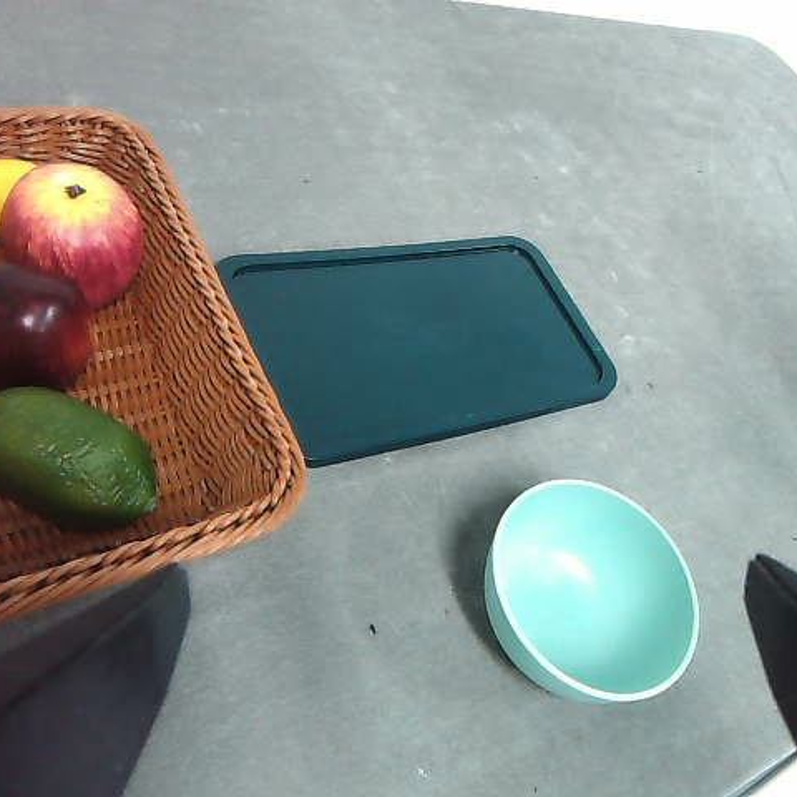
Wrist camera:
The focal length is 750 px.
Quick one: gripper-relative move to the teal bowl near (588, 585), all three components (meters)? Right: 0.069m, down: 0.190m, forward: 0.277m.
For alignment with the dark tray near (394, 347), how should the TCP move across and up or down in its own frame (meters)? Left: 0.053m, down: 0.075m.
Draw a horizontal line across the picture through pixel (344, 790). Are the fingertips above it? Yes.
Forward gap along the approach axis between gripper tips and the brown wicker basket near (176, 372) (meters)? 0.288m.
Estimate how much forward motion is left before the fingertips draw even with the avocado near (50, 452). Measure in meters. 0.193m.
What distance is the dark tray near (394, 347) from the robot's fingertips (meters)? 0.396m.
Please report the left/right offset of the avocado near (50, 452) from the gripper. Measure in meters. Left: 0.182m.
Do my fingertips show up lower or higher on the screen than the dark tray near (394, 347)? Lower.
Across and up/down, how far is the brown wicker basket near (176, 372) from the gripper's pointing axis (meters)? Left: 0.162m, down: 0.060m.
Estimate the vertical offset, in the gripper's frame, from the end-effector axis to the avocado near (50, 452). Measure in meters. Down: 0.065m.
